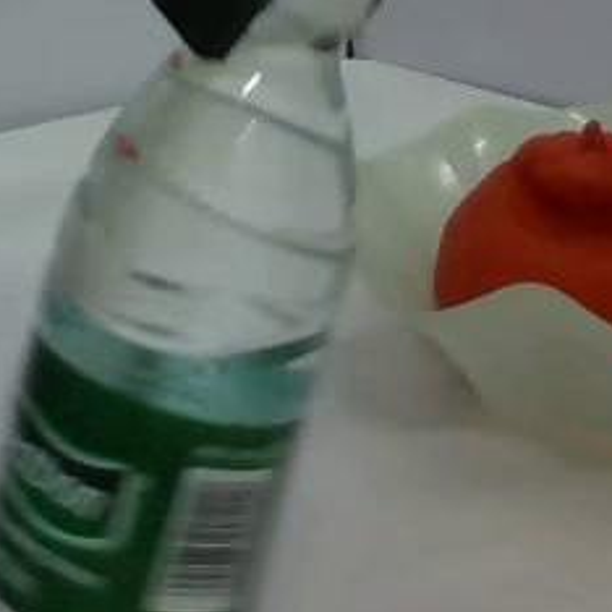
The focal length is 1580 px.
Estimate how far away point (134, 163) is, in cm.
31.6
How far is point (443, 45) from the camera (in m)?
0.867
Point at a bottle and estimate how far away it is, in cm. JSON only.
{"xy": [205, 244], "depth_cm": 30.5}
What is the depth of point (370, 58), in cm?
94.1
